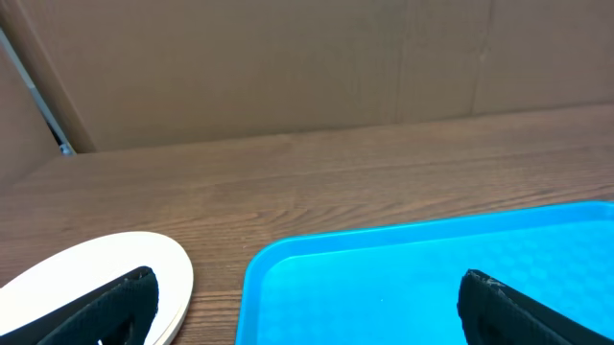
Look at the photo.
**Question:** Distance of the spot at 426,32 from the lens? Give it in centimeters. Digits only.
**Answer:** 51.3

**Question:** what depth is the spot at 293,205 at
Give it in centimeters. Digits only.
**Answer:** 41.3

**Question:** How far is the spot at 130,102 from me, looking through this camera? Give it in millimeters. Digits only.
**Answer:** 615

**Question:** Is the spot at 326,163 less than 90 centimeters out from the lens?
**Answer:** yes

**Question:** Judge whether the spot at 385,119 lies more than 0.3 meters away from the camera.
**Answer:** yes

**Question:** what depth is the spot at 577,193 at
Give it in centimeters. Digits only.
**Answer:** 37.3

